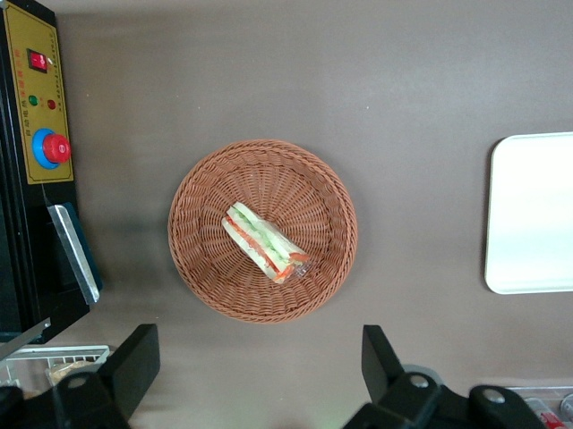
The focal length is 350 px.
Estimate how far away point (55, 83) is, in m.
0.520
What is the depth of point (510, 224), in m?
0.572
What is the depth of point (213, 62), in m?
0.539
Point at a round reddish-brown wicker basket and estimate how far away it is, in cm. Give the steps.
Position in the image: (312, 179)
Edges: (167, 231), (356, 231)
Apparent span = 356 − 167 = 189 px
Actual span ≈ 29.1 cm
Distance from the camera = focal length × actual span / apparent span = 350 × 29.1 / 189 = 53.9 cm
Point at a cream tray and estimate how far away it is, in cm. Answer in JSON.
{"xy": [533, 214], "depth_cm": 56.8}
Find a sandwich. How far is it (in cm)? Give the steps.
Position in the image: (266, 243)
Edges: (251, 258), (276, 229)
Apparent span = √((276 − 251)² + (258 − 229)²) = 38 px
Actual span ≈ 5.5 cm
Distance from the camera = focal length × actual span / apparent span = 350 × 5.5 / 38 = 50.7 cm
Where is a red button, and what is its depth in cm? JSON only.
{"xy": [57, 148], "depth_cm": 51.2}
